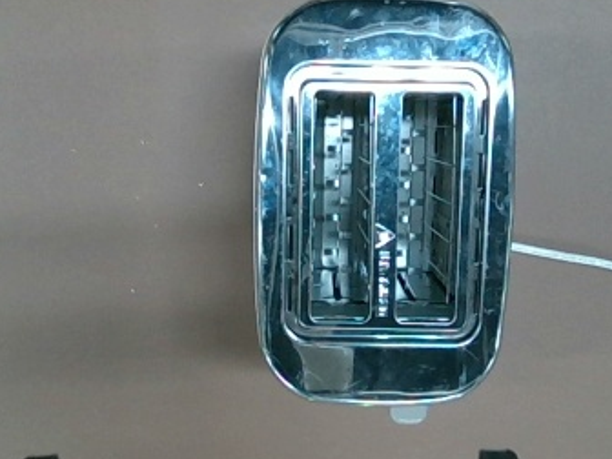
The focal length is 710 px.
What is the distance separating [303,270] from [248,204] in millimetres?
185

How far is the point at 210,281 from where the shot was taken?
0.61 m

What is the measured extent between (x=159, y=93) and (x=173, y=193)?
0.08 m

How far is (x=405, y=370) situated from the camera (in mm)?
433

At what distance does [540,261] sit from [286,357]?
0.911 feet

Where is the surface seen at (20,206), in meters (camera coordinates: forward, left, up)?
(0.599, 0.241, 0.020)

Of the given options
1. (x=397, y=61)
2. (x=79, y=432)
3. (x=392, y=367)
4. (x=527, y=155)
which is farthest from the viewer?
(x=79, y=432)

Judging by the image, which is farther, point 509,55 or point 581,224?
point 581,224

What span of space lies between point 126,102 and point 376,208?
10.72 inches

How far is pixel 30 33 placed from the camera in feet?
1.90

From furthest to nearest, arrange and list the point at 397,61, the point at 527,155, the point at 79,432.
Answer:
the point at 79,432, the point at 527,155, the point at 397,61

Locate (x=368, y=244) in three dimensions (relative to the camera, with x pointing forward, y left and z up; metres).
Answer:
(0.419, -0.037, -0.009)

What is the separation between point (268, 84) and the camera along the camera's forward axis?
1.342ft

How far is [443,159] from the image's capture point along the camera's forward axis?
1.416 ft

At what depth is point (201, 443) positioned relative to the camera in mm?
630

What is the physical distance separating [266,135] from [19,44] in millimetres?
289

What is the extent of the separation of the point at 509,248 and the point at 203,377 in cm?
31.1

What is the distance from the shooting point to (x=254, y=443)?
63.0cm

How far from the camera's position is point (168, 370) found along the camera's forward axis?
2.036 feet

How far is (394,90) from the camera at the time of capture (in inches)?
16.00

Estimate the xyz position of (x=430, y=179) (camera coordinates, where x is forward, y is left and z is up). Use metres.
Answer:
(0.447, -0.079, 0.032)

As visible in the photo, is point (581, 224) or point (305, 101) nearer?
point (305, 101)

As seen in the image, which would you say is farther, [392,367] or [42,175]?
[42,175]
